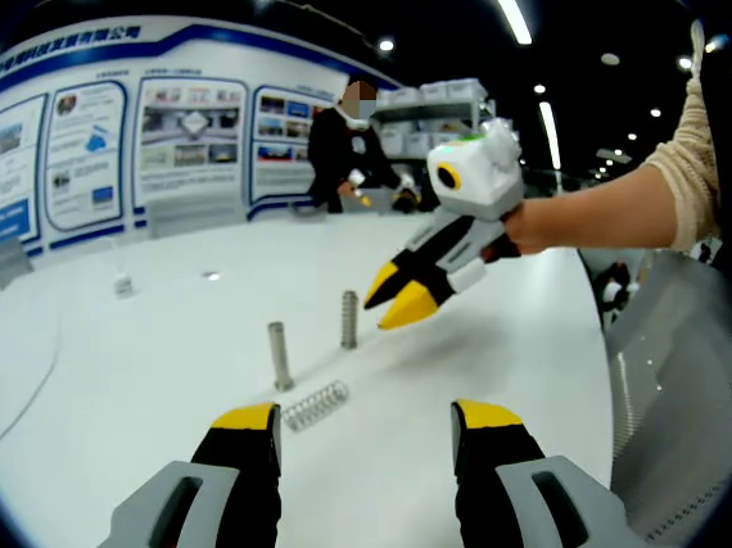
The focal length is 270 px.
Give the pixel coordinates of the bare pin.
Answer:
(281, 354)

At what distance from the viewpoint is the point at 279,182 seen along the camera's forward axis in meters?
2.28

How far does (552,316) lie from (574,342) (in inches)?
2.94

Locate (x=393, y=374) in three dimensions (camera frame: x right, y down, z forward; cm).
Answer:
(2.4, 8.8, 22.7)

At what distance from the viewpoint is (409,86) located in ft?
10.26

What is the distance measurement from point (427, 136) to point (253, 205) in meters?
1.74

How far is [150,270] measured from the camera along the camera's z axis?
1.468 ft

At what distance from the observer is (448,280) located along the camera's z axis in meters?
0.21

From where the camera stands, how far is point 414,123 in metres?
2.90

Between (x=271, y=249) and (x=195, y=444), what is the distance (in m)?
0.54

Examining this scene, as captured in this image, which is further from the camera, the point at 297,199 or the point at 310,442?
the point at 297,199

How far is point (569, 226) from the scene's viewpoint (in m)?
0.20

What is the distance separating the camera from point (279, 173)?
224.6cm

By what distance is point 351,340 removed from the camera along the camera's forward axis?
0.26 metres

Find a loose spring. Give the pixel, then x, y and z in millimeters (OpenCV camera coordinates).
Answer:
[316,406], at (-36, 97, 182)

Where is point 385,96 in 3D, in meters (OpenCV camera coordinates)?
(0.218, -1.877, 2.446)

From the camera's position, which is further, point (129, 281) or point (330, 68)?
point (330, 68)

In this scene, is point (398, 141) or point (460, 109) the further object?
point (398, 141)

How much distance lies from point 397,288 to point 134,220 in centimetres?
210.2
